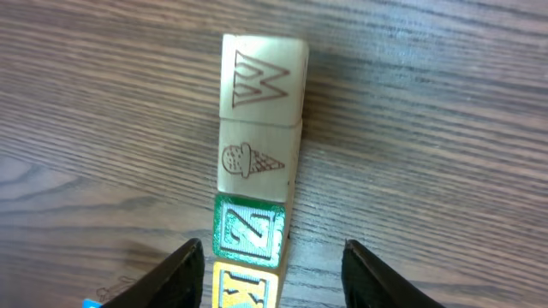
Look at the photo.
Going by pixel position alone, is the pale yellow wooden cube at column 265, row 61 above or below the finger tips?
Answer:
above
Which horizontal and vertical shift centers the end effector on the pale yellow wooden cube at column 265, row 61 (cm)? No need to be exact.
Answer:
left 0 cm, up 6 cm
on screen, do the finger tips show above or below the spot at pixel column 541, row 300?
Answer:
above
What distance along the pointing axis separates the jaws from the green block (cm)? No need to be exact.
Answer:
2 cm
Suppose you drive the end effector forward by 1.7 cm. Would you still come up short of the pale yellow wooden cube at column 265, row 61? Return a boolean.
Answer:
true
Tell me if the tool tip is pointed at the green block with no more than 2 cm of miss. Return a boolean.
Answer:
true
